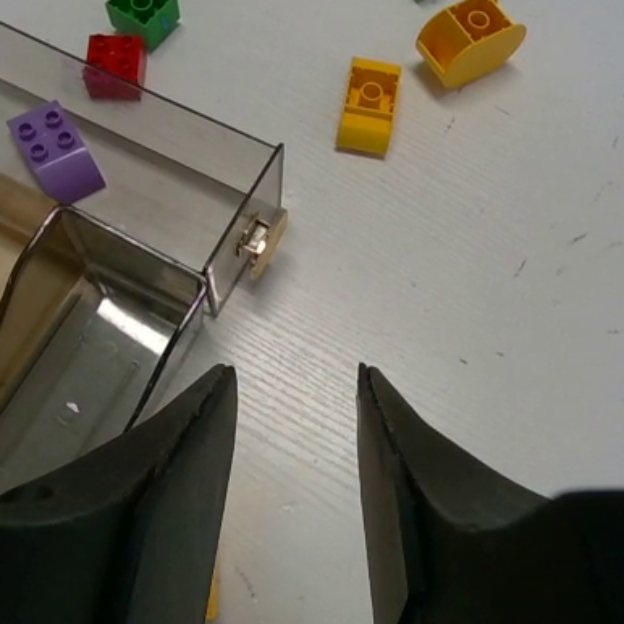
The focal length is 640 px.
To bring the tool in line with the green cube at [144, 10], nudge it left.
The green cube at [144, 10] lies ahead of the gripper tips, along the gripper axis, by 31.0 centimeters.
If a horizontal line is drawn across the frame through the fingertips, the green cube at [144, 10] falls above it.
